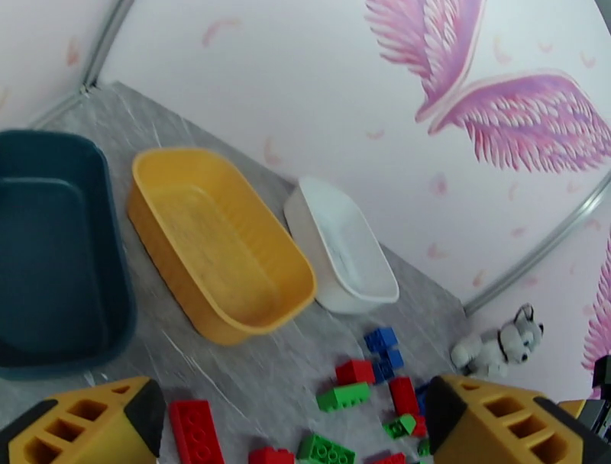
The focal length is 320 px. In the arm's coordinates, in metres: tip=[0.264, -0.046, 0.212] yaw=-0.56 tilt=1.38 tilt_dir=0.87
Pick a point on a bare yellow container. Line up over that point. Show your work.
Bare yellow container: pixel (236, 272)
Spot straight below the gripper: (147, 448)
Offset right in the image ≈ 0.057 m
Offset up in the image ≈ 0.235 m
Image right, in the arm's axes = (cos(yaw), sin(yaw)) = (cos(-0.56), sin(-0.56)) = (0.847, -0.531)
Image up, in the arm's axes = (-sin(yaw), cos(yaw)) = (0.531, 0.847)
Move = offset right * image right + offset up * image up = 0.057 * (0.847, -0.531) + 0.235 * (0.531, 0.847) = (0.173, 0.169) m
Goal = tip + move = (0.264, -0.046) + (0.173, 0.169) = (0.437, 0.123) m
Distance to move = sqrt(0.173^2 + 0.169^2) = 0.242 m
Lined up already (within 0.02 m)? 0.242 >= 0.02, so no
